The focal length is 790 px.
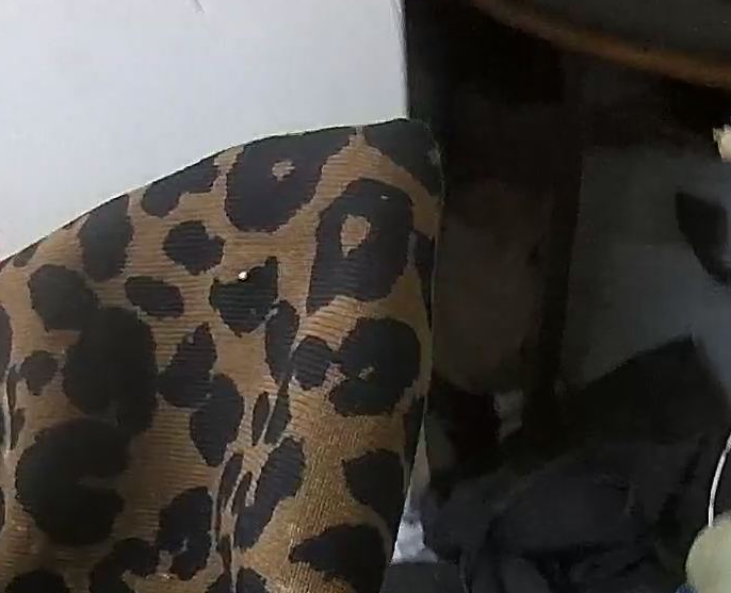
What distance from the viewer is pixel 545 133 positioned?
528 mm

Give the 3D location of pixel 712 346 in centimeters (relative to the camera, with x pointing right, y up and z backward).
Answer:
(27.7, -2.9, -59.3)

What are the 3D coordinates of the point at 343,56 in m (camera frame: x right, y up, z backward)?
(-0.009, 0.123, -0.390)

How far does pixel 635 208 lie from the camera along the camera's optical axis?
23.74 inches

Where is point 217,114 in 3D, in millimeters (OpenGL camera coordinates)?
(-74, 97, -402)

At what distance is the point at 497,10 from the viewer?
0.486m

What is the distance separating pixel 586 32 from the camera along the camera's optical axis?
18.88 inches

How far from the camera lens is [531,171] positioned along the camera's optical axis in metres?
0.539

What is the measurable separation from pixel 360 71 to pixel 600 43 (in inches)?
7.12

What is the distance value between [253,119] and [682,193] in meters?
0.357

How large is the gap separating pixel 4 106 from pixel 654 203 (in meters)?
0.466

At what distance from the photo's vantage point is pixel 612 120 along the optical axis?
0.560m

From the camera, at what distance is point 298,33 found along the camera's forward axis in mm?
384

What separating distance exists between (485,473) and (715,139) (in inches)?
13.31

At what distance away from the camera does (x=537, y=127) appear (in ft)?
1.732

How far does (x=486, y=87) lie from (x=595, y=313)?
205 millimetres

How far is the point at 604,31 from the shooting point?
1.579 ft
